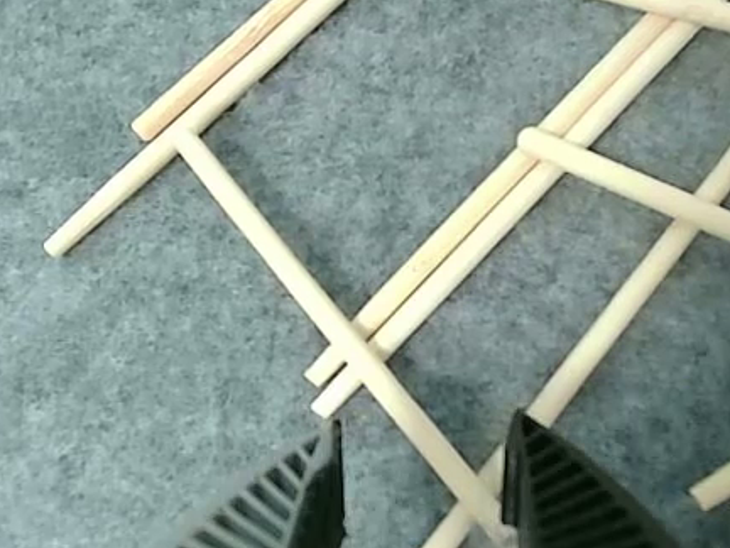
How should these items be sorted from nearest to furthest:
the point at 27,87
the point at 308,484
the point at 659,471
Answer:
the point at 308,484 → the point at 659,471 → the point at 27,87

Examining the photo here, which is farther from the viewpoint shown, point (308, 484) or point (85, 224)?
point (85, 224)

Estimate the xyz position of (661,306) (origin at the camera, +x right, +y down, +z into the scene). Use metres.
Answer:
(0.062, 0.007, 0.155)

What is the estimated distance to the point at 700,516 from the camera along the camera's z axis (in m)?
0.14

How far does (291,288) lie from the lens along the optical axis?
16.7 cm

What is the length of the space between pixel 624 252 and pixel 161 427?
0.11 meters

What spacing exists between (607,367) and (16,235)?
0.14m

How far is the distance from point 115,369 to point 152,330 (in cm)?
1.2

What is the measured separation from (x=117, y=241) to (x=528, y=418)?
107 millimetres

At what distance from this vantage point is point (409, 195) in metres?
0.17

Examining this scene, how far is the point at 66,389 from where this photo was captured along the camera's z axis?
6.94 inches

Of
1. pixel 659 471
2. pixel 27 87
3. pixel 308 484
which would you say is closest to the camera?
pixel 308 484

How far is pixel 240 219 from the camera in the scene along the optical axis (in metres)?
0.17

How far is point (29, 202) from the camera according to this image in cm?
19.1

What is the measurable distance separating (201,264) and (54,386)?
43 mm

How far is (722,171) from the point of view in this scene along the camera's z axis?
159 millimetres

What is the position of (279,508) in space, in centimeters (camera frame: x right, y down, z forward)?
(-1.2, 3.2, 10.4)

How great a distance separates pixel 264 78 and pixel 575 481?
12.3 cm

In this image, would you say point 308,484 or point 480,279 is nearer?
point 308,484

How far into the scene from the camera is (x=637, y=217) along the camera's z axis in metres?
0.16

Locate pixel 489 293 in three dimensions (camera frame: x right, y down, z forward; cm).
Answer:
(2.7, 0.4, 16.4)

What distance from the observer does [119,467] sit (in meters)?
0.17
